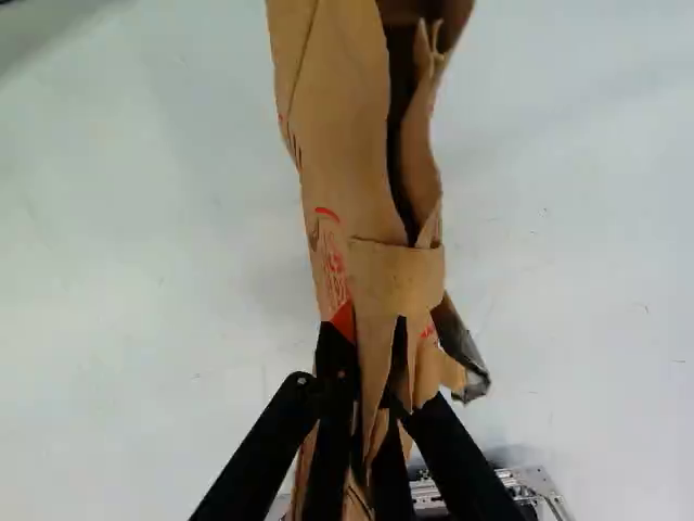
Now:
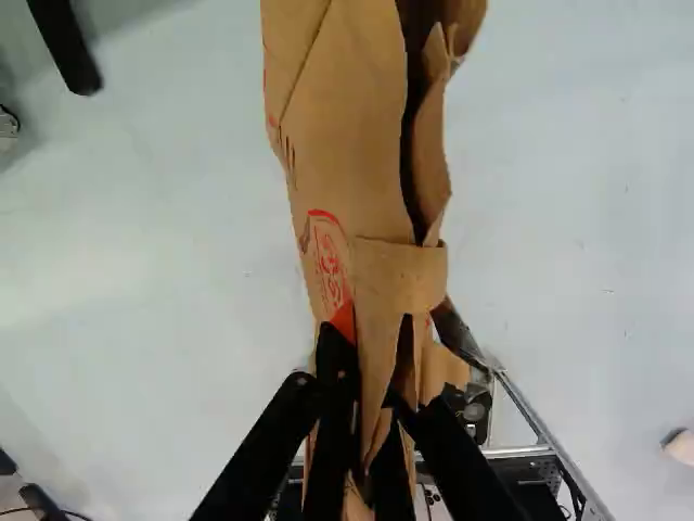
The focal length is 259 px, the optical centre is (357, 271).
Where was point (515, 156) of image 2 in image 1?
[552, 201]
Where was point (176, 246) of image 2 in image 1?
[103, 345]
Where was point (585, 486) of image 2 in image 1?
out of view
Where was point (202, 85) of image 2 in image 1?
[109, 138]
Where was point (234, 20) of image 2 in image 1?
[143, 47]
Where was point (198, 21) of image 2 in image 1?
[97, 54]
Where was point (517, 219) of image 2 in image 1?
[559, 282]
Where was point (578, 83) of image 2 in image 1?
[632, 96]
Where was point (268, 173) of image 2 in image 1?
[211, 246]
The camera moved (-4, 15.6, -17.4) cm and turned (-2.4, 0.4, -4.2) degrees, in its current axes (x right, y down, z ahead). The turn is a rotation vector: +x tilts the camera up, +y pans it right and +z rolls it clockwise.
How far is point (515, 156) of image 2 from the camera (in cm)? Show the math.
In image 1: (552, 201)
Lens distortion: small
With the camera's turn undone = (552, 201) rotated by (2.4, -0.4, 4.2) degrees = (556, 204)
Disparity in y = 204 − 156 = 48 px
Pixels from centre = 204 − 271 = -67 px
Depth = (focal length × move down − pixels from centre × move ahead) ÷ disparity = (259 × 15.6 − (-67) × (-17.4)) ÷ 48 = (4040.4 − 1165.8) ÷ 48 = 2874.6 ÷ 48 = 59.9 cm
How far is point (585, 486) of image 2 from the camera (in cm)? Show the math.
In image 1: out of view, so can't triangulate
Depth by eye ≈ 37.5 cm
